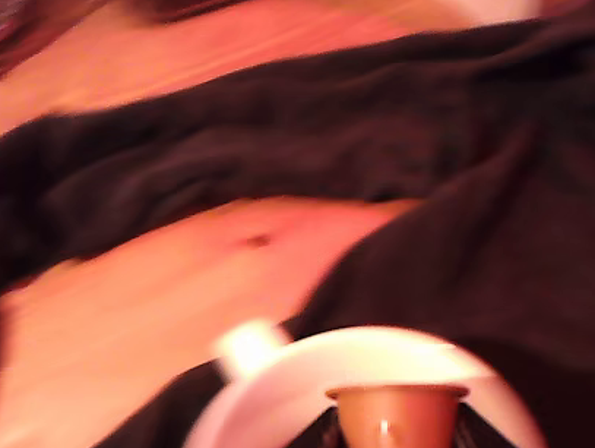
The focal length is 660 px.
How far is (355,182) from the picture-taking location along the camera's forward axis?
0.972ft

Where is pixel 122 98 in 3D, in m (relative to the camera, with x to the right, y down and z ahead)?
(-0.089, -0.064, 0.361)

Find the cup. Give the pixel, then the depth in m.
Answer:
[260, 426], 0.169 m

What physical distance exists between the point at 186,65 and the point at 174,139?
8.0 cm

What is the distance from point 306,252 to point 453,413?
0.585 ft

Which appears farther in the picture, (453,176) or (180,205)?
(180,205)

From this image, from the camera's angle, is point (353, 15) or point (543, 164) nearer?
point (543, 164)

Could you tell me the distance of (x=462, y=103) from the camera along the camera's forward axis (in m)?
0.288

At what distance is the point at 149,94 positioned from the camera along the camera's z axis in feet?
1.184

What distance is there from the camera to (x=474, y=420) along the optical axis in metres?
0.113

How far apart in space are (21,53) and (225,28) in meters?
0.113

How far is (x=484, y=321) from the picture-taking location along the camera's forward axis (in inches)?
9.73

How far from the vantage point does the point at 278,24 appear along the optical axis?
390mm

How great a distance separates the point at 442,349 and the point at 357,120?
175 mm

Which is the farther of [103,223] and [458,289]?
[103,223]

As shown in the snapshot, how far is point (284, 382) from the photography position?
0.555 feet

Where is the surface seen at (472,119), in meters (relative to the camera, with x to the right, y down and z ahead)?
(0.076, -0.045, 0.284)

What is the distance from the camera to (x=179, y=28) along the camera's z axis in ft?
1.300
